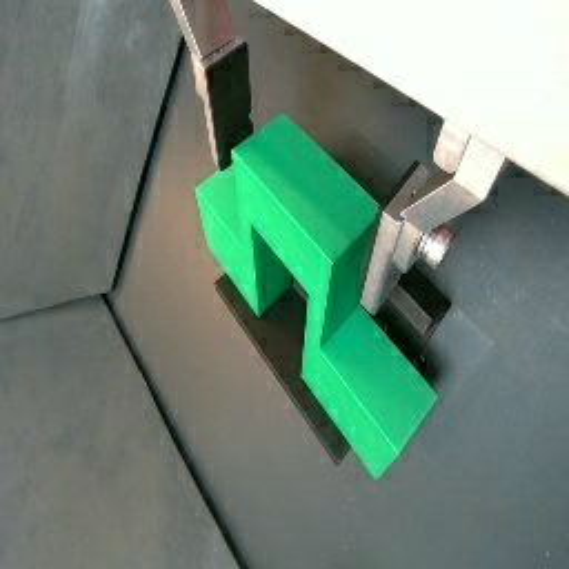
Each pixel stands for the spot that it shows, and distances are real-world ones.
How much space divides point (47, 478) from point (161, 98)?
0.936ft

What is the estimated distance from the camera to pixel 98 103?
0.310m

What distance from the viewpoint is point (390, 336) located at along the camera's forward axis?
0.656 feet

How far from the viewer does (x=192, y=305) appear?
1.031 ft

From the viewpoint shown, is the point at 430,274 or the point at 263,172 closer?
the point at 263,172

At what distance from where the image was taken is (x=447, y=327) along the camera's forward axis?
0.624 ft

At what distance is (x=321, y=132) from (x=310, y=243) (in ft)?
0.386

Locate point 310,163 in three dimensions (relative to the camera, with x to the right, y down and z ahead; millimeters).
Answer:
(13, -39, 147)

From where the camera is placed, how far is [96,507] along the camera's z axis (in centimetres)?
31.0

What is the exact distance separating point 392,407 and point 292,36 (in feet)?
0.632

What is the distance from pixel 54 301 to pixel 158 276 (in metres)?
0.143

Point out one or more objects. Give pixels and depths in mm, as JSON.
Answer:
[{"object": "fixture", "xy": [278, 358], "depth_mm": 217}]

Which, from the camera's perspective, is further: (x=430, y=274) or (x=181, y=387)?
(x=181, y=387)

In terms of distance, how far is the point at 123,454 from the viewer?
32.7 centimetres

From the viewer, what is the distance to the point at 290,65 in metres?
0.240

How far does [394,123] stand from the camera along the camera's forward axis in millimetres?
201

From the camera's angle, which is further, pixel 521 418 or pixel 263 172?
pixel 521 418

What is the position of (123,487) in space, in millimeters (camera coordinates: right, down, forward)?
(-142, 140, 316)
